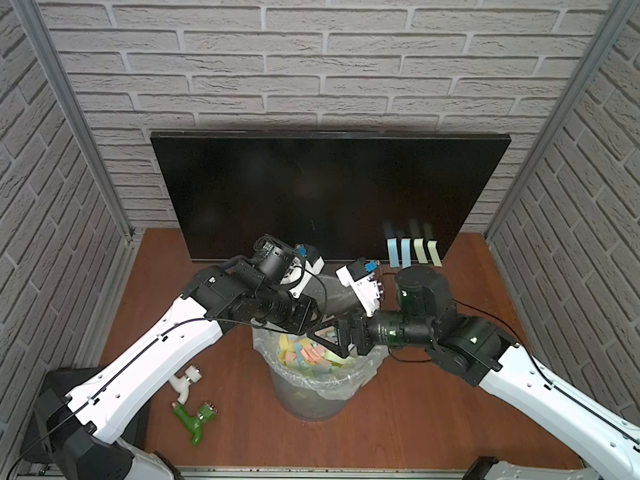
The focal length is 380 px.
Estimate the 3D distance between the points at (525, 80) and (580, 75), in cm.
11.0
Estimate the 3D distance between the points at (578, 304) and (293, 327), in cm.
71.7
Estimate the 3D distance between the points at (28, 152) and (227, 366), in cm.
63.6
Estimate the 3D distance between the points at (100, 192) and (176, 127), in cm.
31.6
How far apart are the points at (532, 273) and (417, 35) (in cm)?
69.7
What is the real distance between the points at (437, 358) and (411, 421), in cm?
40.6
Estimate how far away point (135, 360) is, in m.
0.441
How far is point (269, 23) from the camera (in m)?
0.800
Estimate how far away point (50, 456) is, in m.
0.451
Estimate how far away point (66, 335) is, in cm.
94.4
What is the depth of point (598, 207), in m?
0.833
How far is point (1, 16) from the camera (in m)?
0.720
